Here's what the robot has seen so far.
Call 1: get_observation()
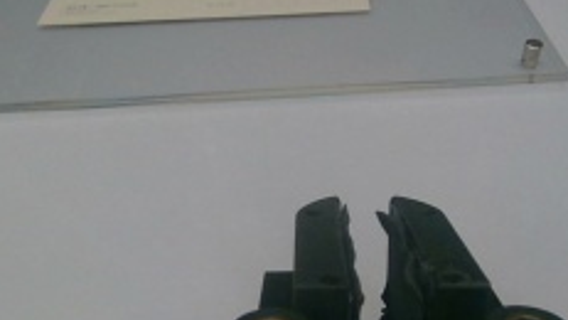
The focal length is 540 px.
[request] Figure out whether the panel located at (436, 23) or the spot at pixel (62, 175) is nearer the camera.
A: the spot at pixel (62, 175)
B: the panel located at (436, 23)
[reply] A
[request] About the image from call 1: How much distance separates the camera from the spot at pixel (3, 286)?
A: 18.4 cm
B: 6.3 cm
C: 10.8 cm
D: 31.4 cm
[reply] A
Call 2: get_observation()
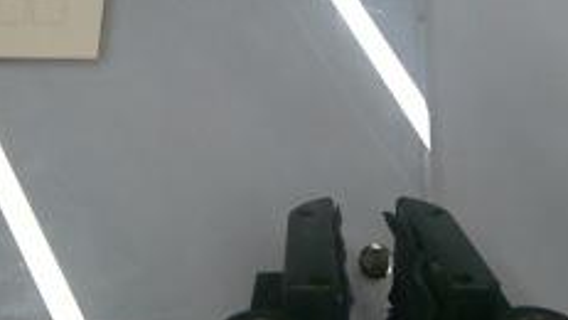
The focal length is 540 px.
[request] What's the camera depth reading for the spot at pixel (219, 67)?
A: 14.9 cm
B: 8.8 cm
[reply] A
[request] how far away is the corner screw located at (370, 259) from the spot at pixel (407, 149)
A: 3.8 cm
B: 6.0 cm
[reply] A
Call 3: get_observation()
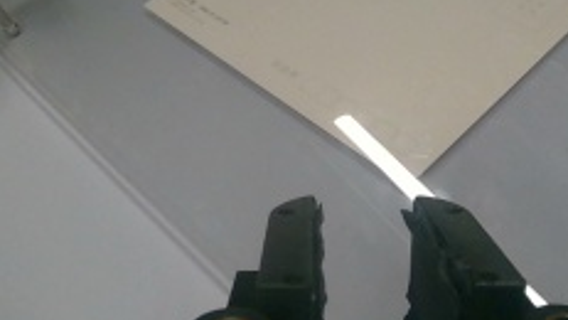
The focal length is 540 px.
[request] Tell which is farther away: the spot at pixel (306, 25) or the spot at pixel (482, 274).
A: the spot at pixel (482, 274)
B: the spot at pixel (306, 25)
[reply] B
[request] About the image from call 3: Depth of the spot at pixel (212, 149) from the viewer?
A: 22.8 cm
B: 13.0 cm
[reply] A
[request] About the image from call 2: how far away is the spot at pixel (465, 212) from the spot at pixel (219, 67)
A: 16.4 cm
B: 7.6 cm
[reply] B
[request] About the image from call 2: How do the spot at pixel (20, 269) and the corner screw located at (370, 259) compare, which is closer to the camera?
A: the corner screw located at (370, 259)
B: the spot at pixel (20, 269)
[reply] A
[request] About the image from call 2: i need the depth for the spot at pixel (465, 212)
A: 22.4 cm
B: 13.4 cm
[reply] B
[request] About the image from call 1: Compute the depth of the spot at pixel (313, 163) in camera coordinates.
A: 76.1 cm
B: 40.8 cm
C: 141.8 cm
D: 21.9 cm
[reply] D
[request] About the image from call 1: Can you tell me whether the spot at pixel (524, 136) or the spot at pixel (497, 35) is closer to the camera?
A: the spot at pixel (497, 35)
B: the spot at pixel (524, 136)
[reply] B
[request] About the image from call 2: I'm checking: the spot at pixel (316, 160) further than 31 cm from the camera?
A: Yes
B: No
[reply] B
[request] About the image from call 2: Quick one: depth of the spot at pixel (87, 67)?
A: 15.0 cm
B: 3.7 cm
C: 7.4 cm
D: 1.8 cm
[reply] A
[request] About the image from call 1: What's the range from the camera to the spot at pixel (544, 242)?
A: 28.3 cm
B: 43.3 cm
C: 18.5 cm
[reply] C
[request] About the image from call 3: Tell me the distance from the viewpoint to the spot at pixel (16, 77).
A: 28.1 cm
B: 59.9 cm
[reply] A
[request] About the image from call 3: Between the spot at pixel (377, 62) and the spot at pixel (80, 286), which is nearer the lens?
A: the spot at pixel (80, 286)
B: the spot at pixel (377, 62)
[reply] A
